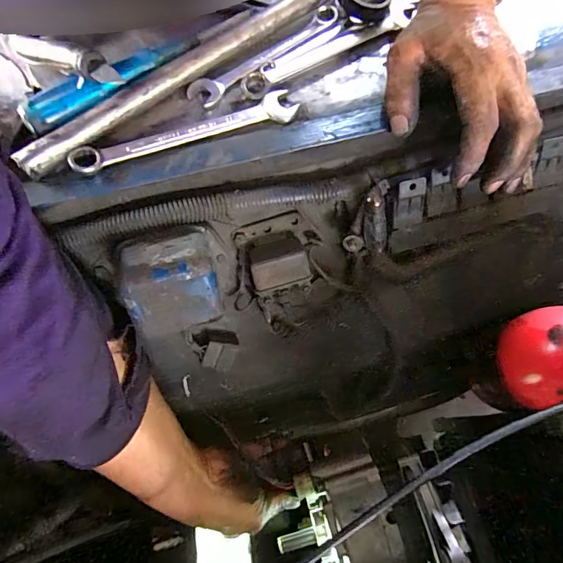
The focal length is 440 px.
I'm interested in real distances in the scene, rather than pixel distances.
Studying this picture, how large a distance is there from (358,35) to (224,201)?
18.6cm

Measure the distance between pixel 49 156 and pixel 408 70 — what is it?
260mm

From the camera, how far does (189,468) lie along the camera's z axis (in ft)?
1.292

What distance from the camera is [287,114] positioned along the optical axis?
1.108 feet

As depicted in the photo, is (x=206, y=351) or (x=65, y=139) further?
(x=206, y=351)

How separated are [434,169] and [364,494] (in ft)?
1.004

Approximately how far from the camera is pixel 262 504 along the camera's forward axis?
420 mm

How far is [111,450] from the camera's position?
327 mm

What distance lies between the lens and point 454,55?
0.965 ft

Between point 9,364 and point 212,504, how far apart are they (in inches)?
8.85

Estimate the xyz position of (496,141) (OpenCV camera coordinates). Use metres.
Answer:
(0.151, -0.098, 0.303)

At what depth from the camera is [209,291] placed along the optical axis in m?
0.303

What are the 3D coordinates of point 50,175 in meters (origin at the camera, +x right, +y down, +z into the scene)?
(-0.162, -0.074, 0.312)

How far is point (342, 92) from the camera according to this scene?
35.1 cm

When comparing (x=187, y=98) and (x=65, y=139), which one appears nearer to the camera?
(x=65, y=139)

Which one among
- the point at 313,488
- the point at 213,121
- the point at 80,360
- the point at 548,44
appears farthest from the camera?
the point at 313,488

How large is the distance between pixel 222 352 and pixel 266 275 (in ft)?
0.296

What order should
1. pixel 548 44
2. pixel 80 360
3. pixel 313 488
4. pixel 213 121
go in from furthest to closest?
pixel 313 488, pixel 548 44, pixel 213 121, pixel 80 360

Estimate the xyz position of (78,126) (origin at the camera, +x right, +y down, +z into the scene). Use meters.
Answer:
(-0.143, -0.109, 0.314)

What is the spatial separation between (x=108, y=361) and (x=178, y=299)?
6.9cm

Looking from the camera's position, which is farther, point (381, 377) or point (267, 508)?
point (381, 377)

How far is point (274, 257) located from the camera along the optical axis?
1.176 feet

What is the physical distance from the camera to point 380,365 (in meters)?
0.490
